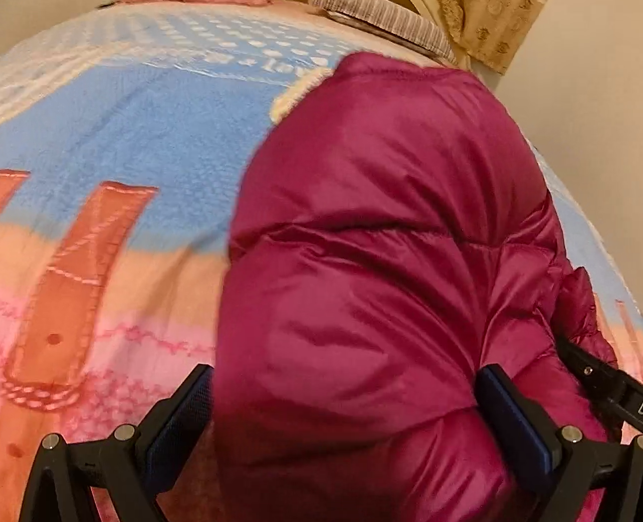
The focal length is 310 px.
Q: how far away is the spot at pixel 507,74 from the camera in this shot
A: Roughly 125.7 cm.
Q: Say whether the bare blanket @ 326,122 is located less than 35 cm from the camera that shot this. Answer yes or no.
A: Not in frame.
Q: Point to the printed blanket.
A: 106,133
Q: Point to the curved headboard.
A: Not in the image.
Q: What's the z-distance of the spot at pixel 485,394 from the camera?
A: Roughly 8.7 cm.
